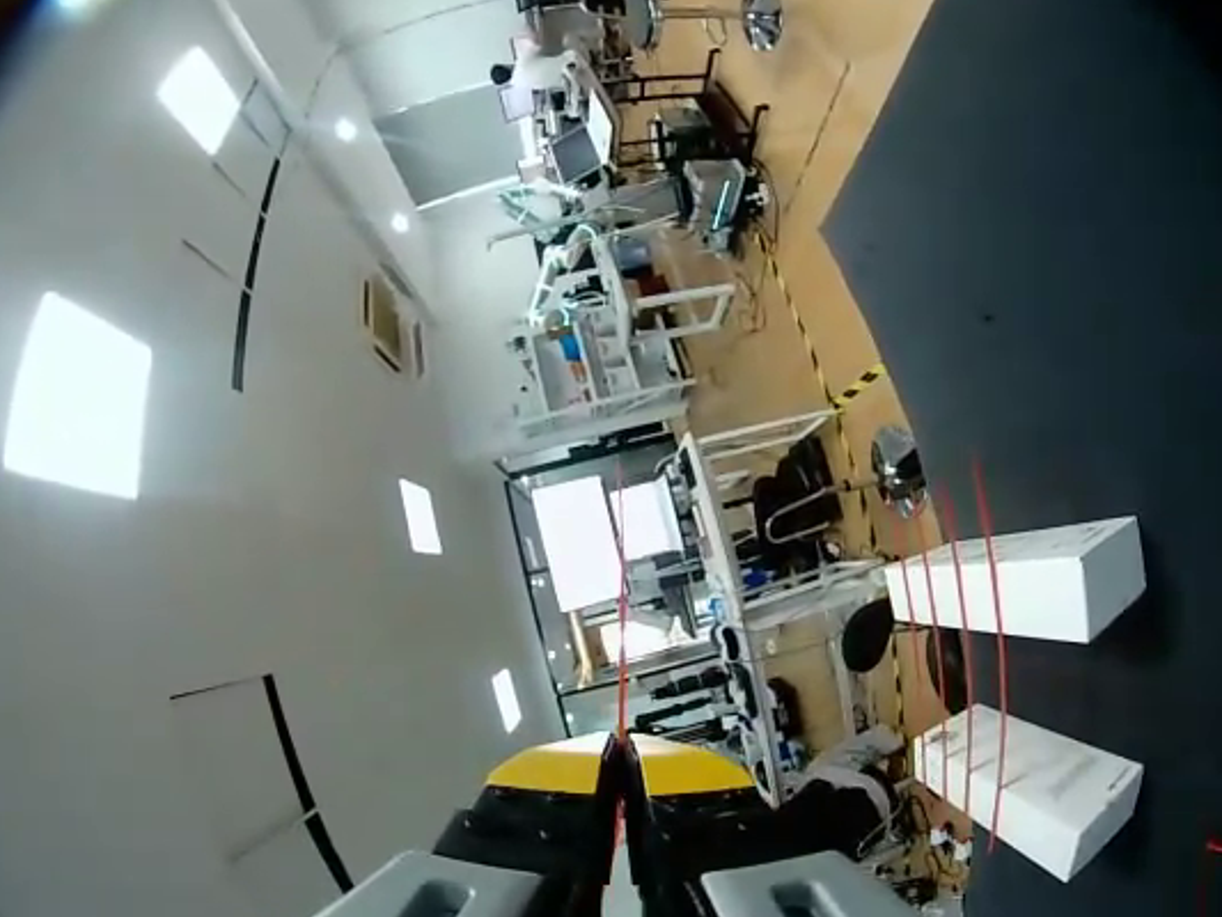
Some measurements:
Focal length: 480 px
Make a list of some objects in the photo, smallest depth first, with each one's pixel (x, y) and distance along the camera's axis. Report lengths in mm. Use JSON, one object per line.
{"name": "black office chair", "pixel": [796, 507], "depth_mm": 1471}
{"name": "computer monitor", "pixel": [574, 154], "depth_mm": 1785}
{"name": "white metal desk frame", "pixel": [837, 585], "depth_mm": 2017}
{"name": "computer monitor", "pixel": [576, 533], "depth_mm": 2319}
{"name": "computer monitor", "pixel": [645, 516], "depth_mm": 2392}
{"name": "white metal desk frame", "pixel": [555, 276], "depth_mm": 2538}
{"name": "white metal desk frame", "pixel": [721, 296], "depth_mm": 2884}

